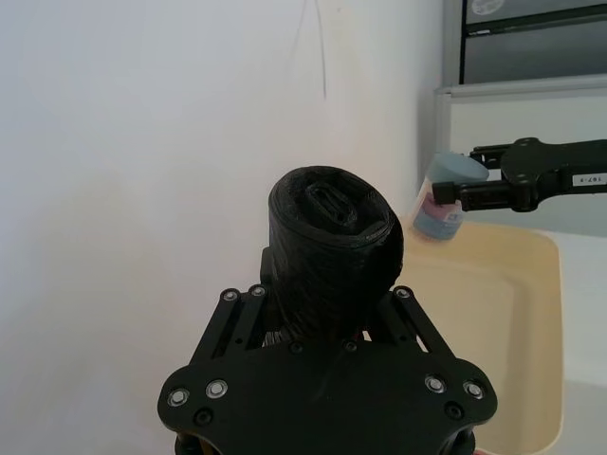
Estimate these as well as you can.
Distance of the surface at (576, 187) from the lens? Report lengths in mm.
265
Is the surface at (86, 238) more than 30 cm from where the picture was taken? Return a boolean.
false
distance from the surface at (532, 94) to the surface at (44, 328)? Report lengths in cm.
96.8
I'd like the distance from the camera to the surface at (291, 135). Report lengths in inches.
14.5
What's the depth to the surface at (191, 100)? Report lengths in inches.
9.7
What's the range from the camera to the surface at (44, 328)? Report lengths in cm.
18.6
